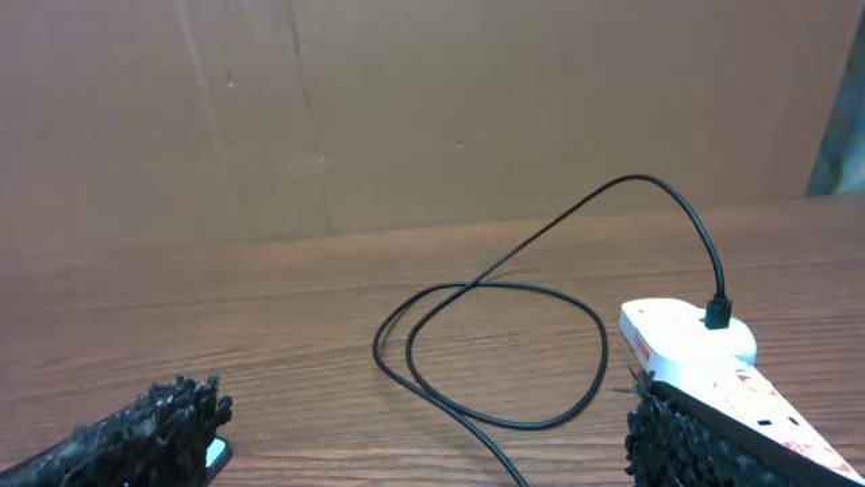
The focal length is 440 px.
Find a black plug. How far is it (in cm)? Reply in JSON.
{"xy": [719, 306], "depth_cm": 28.1}
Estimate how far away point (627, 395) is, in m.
0.319
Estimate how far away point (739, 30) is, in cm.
50.9
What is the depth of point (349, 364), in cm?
38.2
